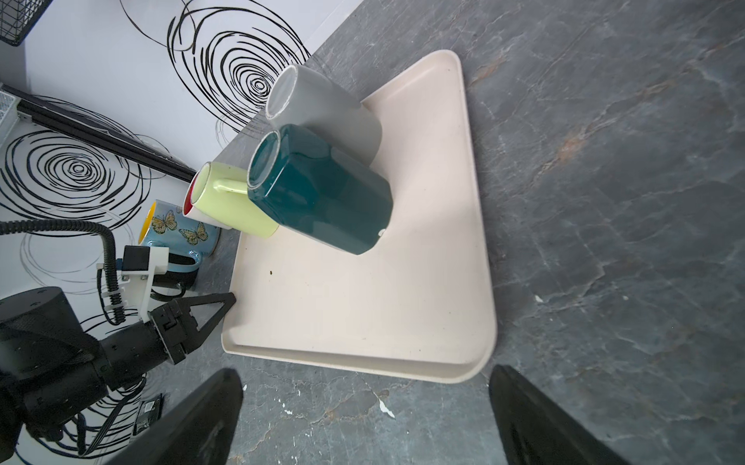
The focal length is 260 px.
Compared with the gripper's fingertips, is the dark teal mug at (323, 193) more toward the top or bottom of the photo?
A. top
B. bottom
A
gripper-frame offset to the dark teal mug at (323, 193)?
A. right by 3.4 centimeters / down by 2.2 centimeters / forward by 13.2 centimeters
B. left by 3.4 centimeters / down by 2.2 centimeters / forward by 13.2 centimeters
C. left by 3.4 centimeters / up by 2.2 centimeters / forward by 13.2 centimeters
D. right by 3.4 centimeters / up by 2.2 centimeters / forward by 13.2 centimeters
C
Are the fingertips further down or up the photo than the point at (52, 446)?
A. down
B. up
B
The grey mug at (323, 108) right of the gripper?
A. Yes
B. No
B
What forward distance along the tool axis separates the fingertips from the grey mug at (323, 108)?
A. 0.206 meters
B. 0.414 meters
A
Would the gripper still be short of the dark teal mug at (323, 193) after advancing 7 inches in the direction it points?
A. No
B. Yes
A
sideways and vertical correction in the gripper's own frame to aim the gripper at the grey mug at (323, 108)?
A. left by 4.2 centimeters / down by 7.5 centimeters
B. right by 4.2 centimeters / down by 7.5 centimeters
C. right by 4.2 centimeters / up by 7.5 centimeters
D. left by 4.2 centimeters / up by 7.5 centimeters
D
